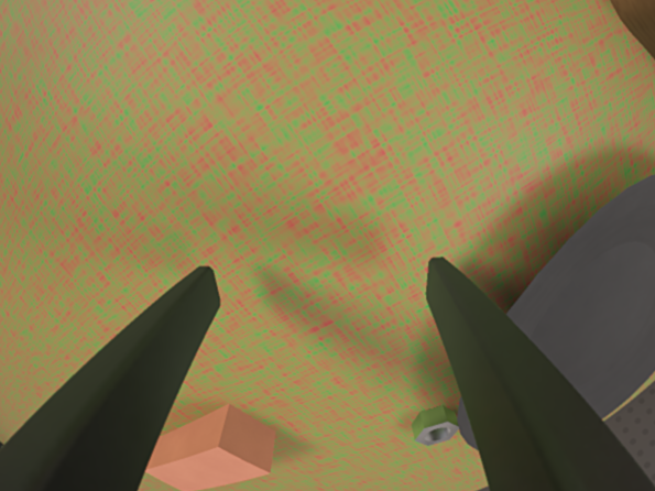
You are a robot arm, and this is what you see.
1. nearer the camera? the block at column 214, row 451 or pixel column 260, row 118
pixel column 260, row 118
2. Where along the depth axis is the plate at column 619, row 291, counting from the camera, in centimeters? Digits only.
14.1
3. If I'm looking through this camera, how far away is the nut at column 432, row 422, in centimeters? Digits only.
17.0
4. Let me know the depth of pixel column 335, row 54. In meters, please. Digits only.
0.099
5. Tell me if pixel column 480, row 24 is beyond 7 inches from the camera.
No.
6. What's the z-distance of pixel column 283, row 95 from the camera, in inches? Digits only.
4.1
